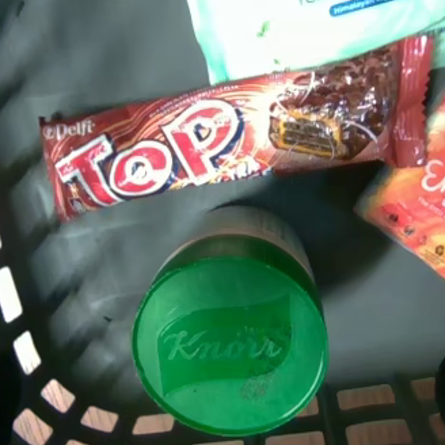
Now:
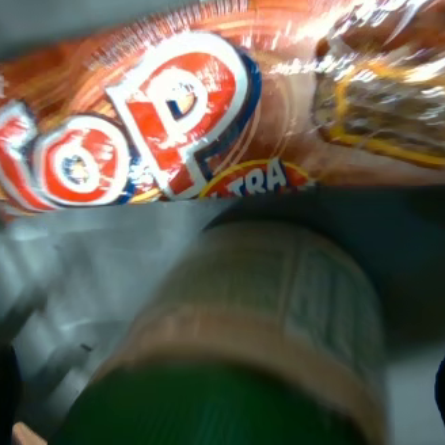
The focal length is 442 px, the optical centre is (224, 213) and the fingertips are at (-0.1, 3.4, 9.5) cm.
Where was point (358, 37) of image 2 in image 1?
[287, 101]
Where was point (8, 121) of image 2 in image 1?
[93, 146]
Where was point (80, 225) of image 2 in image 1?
[117, 222]
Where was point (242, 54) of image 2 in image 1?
[235, 108]
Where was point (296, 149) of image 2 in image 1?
[261, 153]
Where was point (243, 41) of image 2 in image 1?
[236, 102]
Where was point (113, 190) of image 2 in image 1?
[160, 181]
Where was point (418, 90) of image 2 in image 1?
[315, 123]
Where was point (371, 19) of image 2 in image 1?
[293, 93]
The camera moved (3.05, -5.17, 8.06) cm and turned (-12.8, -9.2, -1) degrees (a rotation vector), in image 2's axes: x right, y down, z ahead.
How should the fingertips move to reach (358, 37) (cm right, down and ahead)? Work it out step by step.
Match in image 1: (287, 101)
Lens distortion: small
Without the rotation = (287, 101) rotated by (12.8, 9.2, 1) degrees = (375, -18)
Disparity in y = -18 - 37 = -55 px
Pixels from centre = -18 - 213 = -231 px
Depth = (focal length × move down - pixels from centre × move ahead) / disparity = (442 × (-5.17) - (-231) × 8.06) / (-55) = (-2285.14 - (-1861.86)) / (-55) = -423.28 / (-55) = 7.7 cm
Right of the camera = (x - centre x) × depth / focal length = (358 - 224) × 7.7 / 442 = 2.3 cm
Down from the camera = (y - centre y) × depth / focal length = (37 - 213) × 7.7 / 442 = -3.1 cm
From the fingertips = (right, down, depth) - fingertips = (2.3, -3.1, 7.7) - (-0.1, 3.4, 9.5) = (2.4, -6.5, -1.8) cm
Would the fingertips close on that exact spot? no
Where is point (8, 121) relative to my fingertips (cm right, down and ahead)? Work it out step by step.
Match in image 1: (93, 146)
Lens distortion: small
Without the rotation = (93, 146) rotated by (12.8, 9.2, 1) degrees = (164, 42)
Disparity in x = 164 - 8 = 156 px
Pixels from centre = 164 - 224 = -60 px
Depth = (focal length × move right - pixels from centre × move ahead) / disparity = (442 × 3.05 - (-60) × 8.06) / 156 = (1348.1 - (-483.6)) / 156 = 1831.7 / 156 = 11.7 cm
Right of the camera = (x - centre x) × depth / focal length = (8 - 224) × 11.7 / 442 = -5.7 cm
Down from the camera = (y - centre y) × depth / focal length = (121 - 213) × 11.7 / 442 = -2.4 cm
From the fingertips = (right, down, depth) - fingertips = (-5.7, -2.4, 11.7) - (-0.1, 3.4, 9.5) = (-5.6, -5.8, 2.2) cm
Would the fingertips close on that exact spot? no
